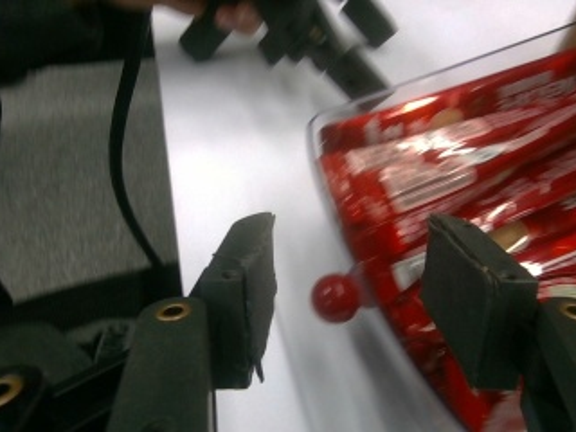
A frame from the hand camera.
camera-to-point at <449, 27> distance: 12.8 inches
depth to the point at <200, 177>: 8.5 inches
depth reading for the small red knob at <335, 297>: 5.1 inches
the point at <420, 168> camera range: 5.5 inches
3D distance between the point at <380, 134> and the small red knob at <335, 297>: 2.6 inches
